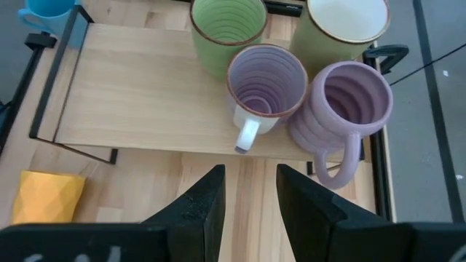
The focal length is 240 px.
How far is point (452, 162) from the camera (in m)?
1.49
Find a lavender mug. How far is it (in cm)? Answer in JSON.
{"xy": [362, 89], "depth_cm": 27.0}
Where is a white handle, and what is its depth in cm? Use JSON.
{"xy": [248, 133], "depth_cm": 24.5}
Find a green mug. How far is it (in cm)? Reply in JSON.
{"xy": [228, 21], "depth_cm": 29.0}
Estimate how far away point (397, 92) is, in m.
1.60
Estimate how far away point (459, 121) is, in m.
1.59
